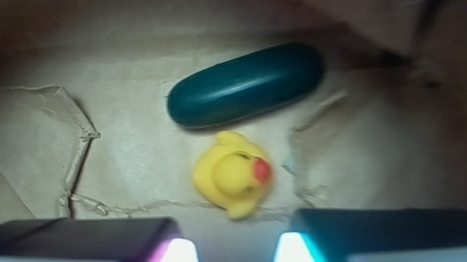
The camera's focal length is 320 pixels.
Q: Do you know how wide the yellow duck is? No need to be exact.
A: 3cm
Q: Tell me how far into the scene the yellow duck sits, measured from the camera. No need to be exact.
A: 14cm
